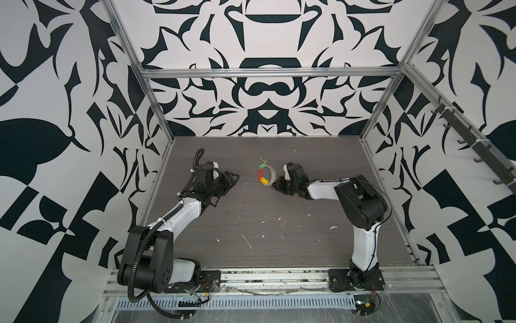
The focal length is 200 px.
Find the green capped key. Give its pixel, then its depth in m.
(261, 166), 1.093 m
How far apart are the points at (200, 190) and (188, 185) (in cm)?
4.3
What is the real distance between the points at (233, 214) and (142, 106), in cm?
66.5
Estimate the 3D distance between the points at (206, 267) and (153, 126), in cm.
76.6
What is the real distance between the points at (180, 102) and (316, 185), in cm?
82.7
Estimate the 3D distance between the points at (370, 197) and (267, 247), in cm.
46.5
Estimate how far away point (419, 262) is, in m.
0.839
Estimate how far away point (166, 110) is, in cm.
112.3
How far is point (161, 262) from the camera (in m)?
0.429
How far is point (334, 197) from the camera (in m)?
0.634
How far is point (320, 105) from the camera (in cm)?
111.9
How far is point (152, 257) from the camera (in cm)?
42.6
